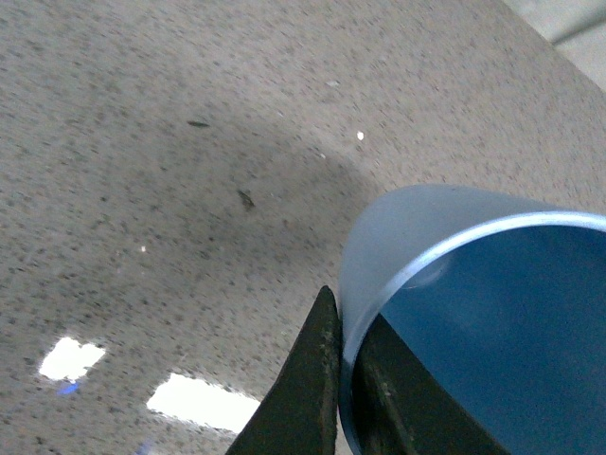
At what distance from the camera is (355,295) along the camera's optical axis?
8.3 centimetres

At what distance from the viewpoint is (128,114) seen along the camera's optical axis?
19.6 centimetres

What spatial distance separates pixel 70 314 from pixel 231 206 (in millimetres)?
94

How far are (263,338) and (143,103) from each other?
0.464 ft

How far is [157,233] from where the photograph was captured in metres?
0.195

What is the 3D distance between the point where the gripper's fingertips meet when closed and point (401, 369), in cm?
3.4

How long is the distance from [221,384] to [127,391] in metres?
0.046

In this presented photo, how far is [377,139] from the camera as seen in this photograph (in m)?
0.248

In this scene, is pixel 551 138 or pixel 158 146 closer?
pixel 158 146

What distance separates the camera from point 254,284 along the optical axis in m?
0.208

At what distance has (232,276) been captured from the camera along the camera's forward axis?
20.5 centimetres

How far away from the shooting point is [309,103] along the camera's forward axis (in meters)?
0.233

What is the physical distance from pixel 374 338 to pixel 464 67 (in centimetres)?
27.6

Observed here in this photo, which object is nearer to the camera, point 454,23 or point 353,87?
point 353,87

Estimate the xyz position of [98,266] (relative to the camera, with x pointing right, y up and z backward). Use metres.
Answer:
(-0.100, -0.017, -0.185)

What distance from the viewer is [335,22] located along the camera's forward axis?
247 mm

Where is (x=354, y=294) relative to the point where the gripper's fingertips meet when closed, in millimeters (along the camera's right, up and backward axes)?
(3, 8, 17)

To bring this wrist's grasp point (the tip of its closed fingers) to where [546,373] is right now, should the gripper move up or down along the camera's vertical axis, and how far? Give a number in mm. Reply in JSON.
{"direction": "down", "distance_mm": 23}

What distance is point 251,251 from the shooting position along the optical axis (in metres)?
0.210

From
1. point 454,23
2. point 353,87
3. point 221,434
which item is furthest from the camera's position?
point 454,23

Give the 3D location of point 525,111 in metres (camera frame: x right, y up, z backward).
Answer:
(0.180, 0.099, -0.303)

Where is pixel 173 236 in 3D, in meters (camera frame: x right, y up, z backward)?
(-0.067, -0.002, -0.197)

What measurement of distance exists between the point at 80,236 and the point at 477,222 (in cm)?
18.1

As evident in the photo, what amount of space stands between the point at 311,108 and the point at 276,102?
0.076 ft

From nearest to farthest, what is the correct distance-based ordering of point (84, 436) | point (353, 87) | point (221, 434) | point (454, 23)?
point (84, 436), point (221, 434), point (353, 87), point (454, 23)

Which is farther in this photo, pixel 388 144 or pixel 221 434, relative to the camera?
pixel 388 144

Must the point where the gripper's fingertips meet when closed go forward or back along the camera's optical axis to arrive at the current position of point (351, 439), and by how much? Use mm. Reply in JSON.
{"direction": "back", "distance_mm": 20}
